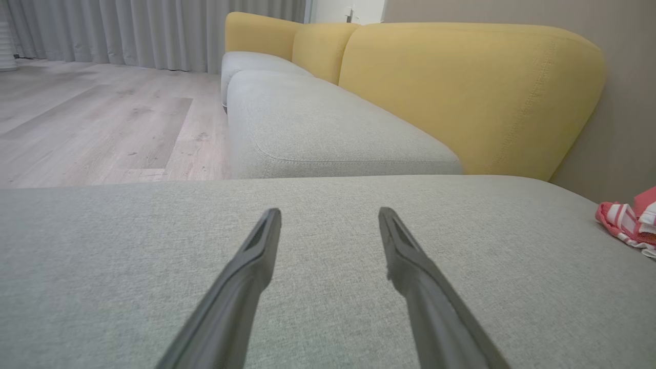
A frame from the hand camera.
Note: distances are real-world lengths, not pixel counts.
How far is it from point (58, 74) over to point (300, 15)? 2.54 m.
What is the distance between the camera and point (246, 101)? 0.78 m.
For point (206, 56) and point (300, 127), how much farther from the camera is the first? 2.37 m.
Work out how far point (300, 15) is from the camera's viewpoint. 3.06 m.
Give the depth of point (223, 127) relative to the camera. 1.48 m.
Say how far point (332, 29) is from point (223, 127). 0.93 m.
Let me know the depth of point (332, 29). 1.57 m.
